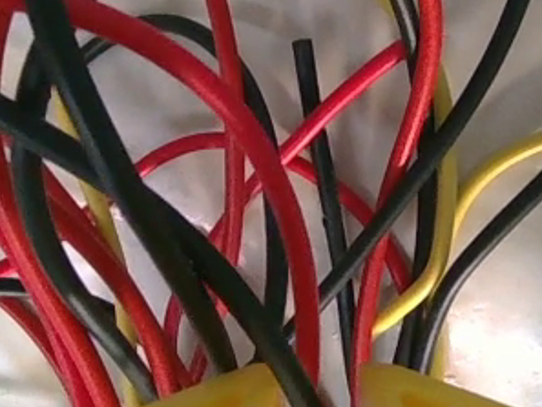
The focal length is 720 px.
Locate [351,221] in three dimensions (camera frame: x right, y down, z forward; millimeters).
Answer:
(14, 3, 128)

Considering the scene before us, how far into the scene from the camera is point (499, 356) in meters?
0.13

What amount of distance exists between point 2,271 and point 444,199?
9.2cm

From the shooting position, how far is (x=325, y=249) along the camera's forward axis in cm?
13.2

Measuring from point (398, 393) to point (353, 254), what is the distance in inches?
1.39

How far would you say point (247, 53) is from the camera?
125mm

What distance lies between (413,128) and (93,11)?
6.0 centimetres

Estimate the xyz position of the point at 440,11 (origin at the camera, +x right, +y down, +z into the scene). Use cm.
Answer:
(2.5, -2.8, 10.3)

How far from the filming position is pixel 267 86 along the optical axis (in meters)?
0.13

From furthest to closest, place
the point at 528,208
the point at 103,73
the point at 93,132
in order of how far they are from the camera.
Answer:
the point at 103,73 > the point at 528,208 > the point at 93,132

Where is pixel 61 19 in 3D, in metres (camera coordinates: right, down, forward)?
(-0.018, -0.016, 0.062)

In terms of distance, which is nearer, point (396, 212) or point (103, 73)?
point (396, 212)

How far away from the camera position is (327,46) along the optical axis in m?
0.12

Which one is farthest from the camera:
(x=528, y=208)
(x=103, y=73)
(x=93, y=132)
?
(x=103, y=73)

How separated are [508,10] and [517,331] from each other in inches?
2.21

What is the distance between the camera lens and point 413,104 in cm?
10.9

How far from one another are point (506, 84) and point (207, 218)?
60 mm

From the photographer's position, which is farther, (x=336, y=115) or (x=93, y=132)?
(x=336, y=115)

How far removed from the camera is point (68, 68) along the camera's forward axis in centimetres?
6.3

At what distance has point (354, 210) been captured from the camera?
0.412ft

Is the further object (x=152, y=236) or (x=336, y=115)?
(x=336, y=115)

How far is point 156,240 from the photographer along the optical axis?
7.0 cm

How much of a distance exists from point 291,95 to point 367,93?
0.01 metres
